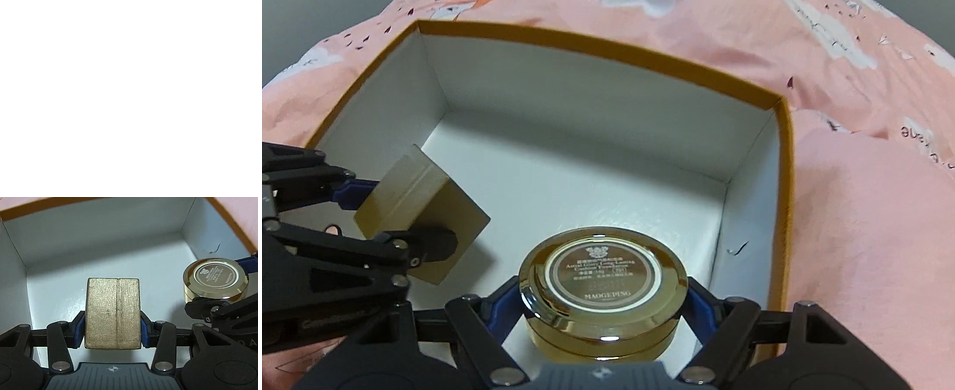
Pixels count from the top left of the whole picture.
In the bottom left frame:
Prompt: Would a 6cm slot accommodate the gold block at (112, 314) widthwise?
Response: yes

Prompt: distance from camera to the gold block at (112, 314)? Answer in a sentence.
Response: The scene depth at the gold block at (112, 314) is 12.4cm.

